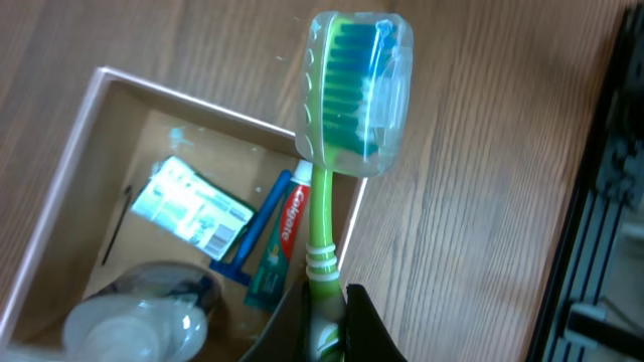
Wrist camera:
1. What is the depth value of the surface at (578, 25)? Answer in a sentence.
The camera is separated from the surface at (578, 25) by 40.0 centimetres.
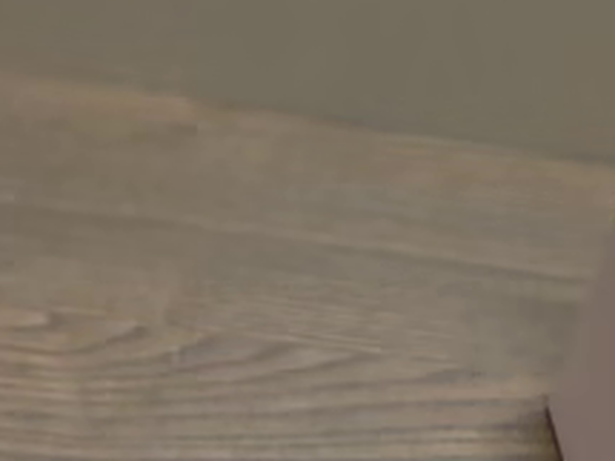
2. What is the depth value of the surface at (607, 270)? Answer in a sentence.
The camera is separated from the surface at (607, 270) by 33.3 centimetres.
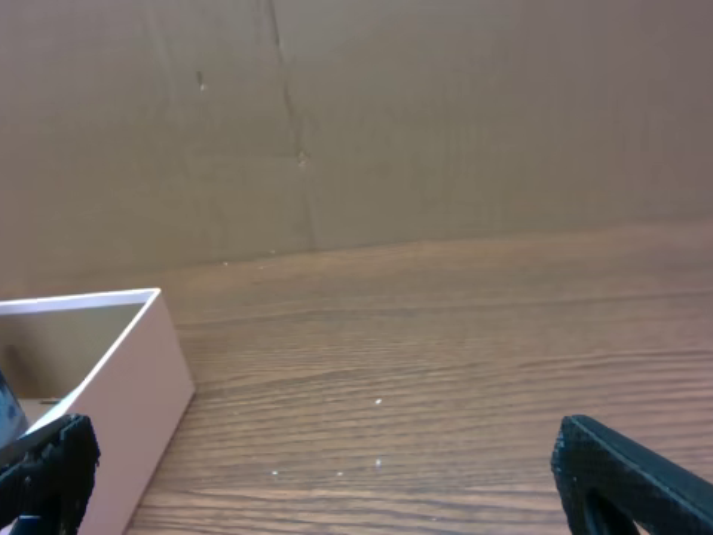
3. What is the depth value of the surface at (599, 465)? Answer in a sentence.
The camera is separated from the surface at (599, 465) by 8.3 centimetres.
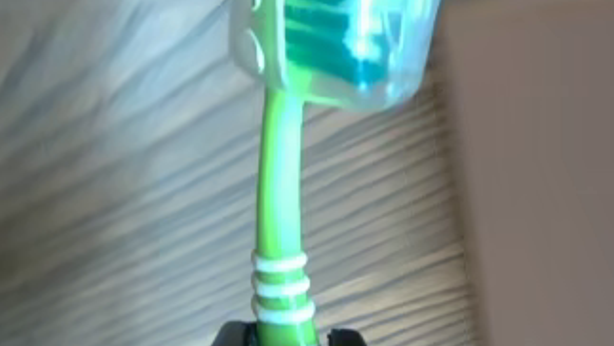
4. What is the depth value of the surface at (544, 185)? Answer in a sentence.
The camera is separated from the surface at (544, 185) by 21.3 centimetres.
